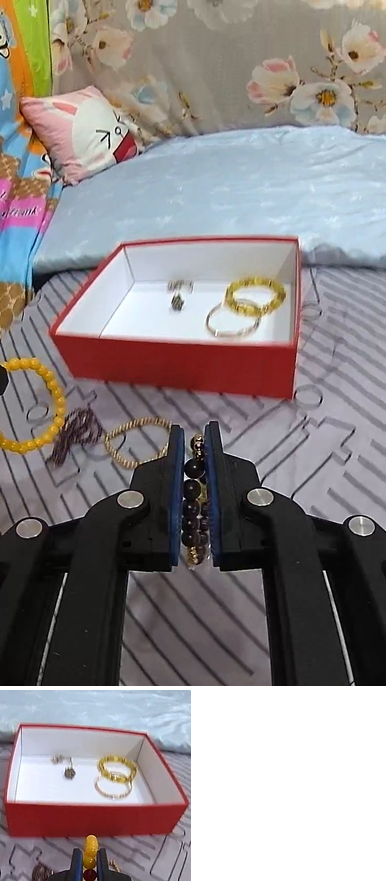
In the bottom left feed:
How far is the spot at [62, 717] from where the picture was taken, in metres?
0.456m
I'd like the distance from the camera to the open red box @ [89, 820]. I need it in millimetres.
263mm
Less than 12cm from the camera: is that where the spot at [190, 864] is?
no
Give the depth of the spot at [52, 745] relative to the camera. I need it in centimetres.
39.3cm
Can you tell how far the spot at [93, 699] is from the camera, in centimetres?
56.6cm
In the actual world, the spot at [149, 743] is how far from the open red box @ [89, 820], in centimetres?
20.7cm
